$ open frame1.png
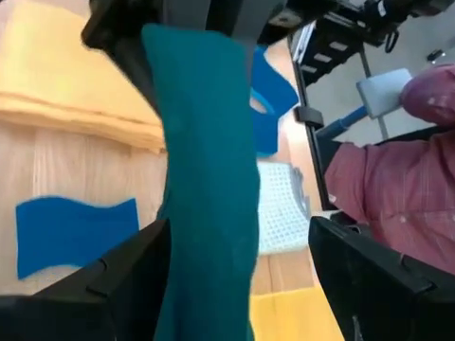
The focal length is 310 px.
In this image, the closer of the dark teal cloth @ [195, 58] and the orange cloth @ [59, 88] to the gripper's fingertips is the dark teal cloth.
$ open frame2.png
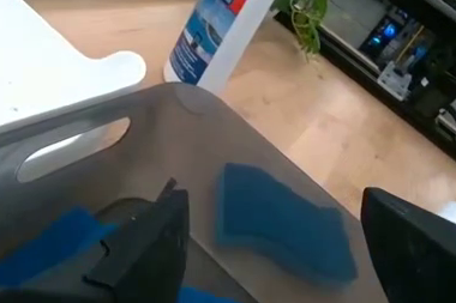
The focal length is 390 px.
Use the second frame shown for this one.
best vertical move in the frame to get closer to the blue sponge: down
